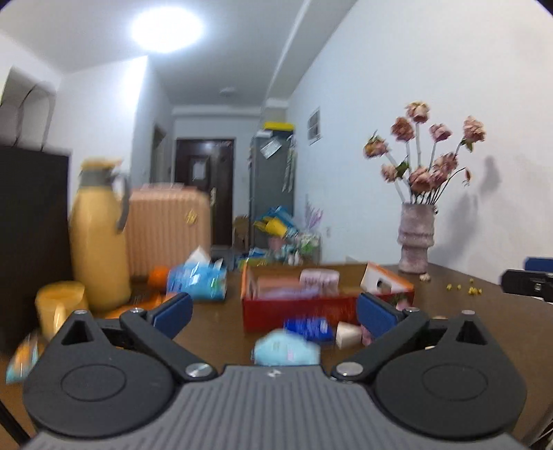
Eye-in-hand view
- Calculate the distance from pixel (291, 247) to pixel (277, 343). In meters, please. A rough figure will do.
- 2.18 m.
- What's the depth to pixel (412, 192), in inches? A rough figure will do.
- 30 in.
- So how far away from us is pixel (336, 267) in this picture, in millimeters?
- 646 mm.
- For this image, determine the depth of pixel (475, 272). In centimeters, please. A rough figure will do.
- 72 cm.
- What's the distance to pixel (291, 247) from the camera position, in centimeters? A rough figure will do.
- 250 cm.
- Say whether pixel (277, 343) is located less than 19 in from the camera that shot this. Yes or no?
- Yes.
